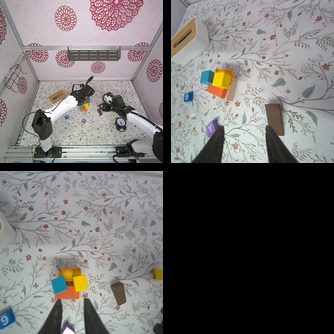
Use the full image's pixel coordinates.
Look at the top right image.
(1) Given the gripper's current pointing direction, how far ahead of the fingertips is the brown bar at pixel <274, 119>?
Solution: 7.2 cm
(2) Which way is the brown bar at pixel <274, 119> from the fingertips, left or right, and how far?
Solution: right 6.4 cm
